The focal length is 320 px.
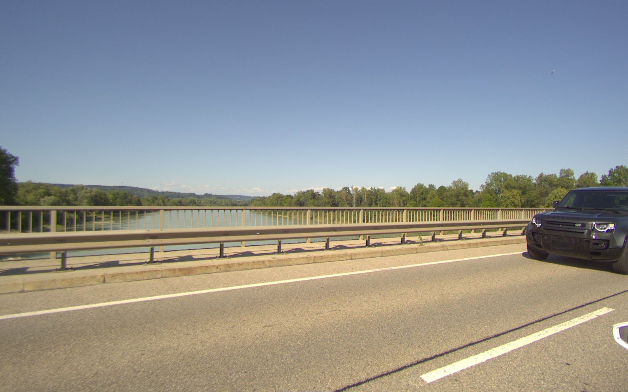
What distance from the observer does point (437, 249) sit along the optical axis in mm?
9108

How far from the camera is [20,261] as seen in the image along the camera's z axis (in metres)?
5.79

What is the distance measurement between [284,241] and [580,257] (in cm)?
782

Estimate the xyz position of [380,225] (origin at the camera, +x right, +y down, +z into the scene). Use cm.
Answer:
(172, 72, 868)

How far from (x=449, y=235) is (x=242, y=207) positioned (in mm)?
7115

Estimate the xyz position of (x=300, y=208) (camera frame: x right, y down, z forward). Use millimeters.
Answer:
(-452, 282, 9018)

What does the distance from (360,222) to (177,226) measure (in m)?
4.36

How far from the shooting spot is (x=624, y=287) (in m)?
5.65

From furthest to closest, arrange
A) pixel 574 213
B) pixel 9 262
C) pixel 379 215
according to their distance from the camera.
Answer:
pixel 379 215 → pixel 574 213 → pixel 9 262

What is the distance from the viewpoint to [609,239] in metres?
7.03

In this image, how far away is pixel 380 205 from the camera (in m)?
10.6

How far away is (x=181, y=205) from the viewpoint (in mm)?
7431

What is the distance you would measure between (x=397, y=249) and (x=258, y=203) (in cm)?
386

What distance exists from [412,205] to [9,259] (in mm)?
10491

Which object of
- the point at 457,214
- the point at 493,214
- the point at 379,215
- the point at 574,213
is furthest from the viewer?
the point at 493,214

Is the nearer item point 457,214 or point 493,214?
point 457,214

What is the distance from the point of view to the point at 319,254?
7365 millimetres

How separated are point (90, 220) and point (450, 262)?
25.7ft

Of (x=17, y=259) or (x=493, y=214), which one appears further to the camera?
(x=493, y=214)

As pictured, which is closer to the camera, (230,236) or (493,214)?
(230,236)

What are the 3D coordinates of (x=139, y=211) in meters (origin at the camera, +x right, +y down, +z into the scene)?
(-3.86, 0.28, 7.03)

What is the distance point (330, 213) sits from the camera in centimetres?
955

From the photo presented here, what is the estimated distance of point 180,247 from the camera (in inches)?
295
